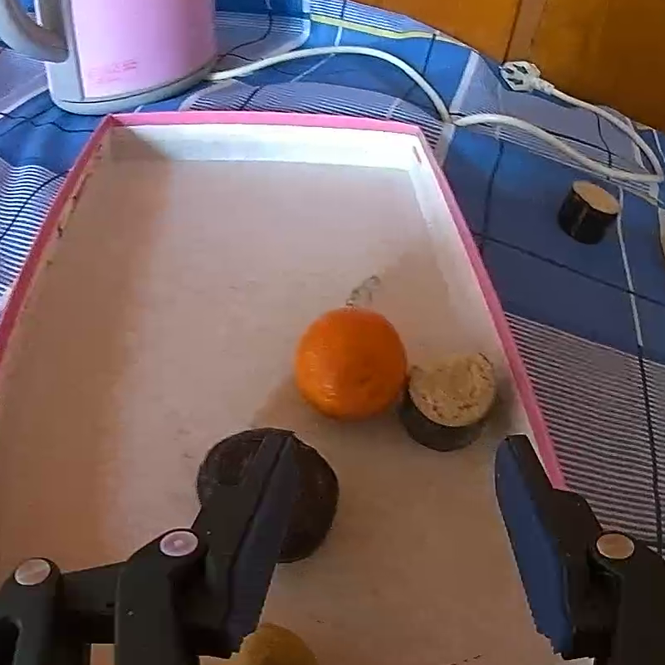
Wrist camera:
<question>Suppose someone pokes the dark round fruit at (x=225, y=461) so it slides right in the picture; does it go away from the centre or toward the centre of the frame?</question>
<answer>Toward the centre.</answer>
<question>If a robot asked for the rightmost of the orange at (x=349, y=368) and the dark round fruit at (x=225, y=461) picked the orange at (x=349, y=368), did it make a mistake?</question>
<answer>No.</answer>
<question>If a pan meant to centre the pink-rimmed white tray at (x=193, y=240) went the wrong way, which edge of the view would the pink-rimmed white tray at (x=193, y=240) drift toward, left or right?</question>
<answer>Left.</answer>
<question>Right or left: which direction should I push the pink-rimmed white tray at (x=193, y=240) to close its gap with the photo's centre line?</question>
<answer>Right.</answer>
